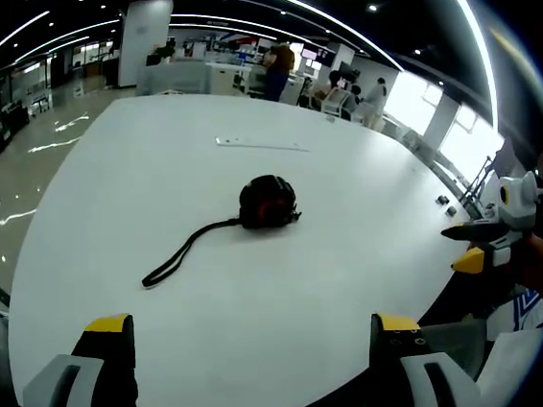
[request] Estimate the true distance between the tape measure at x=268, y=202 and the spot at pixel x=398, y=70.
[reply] ~657.9 cm
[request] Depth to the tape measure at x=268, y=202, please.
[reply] ~30.1 cm
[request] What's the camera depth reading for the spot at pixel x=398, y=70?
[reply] ~406.8 cm
